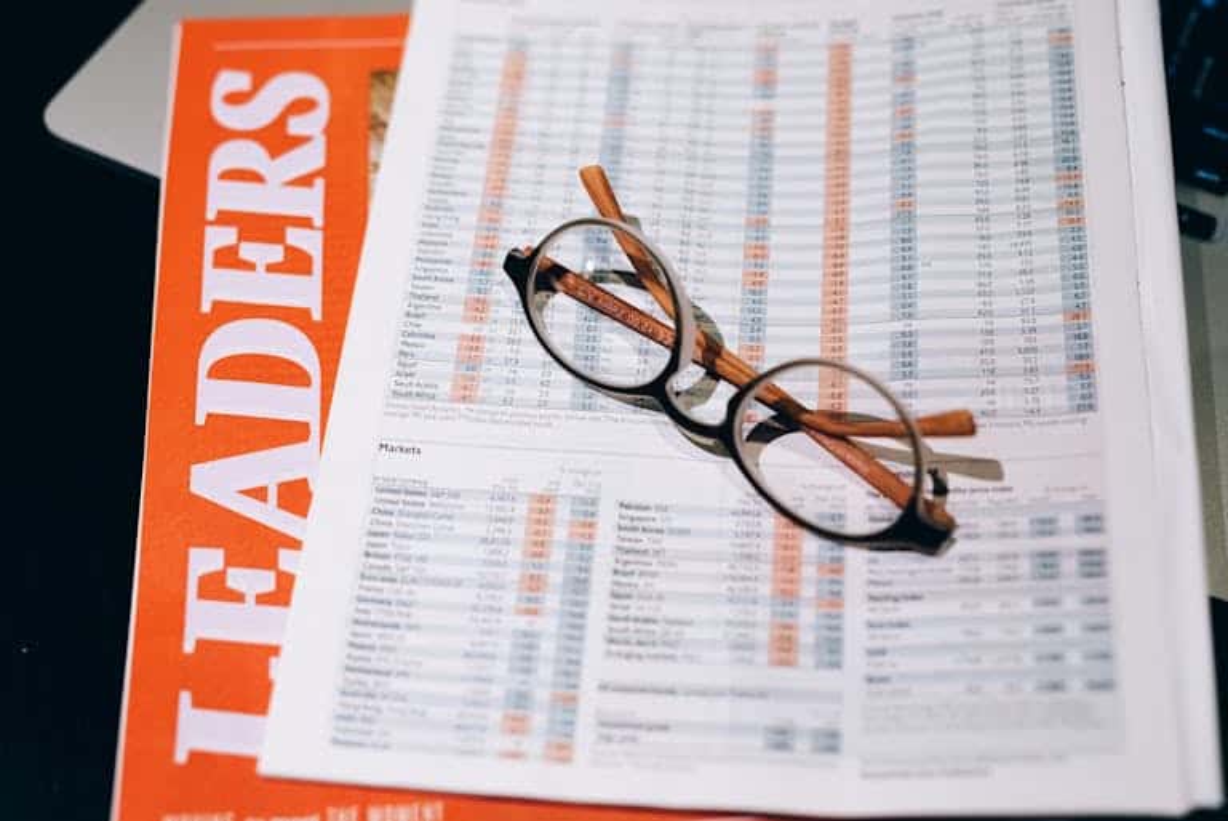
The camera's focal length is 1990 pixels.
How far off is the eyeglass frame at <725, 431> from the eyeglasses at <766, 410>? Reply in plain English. Somewhere around 0.6 in.
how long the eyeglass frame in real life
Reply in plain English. It's about 5.4 in long.
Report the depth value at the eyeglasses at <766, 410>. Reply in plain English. Close to 20.7 in.
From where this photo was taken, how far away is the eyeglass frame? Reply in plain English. I'd estimate 20.3 in.
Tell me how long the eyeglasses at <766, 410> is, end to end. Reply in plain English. Somewhere around 5.4 in.
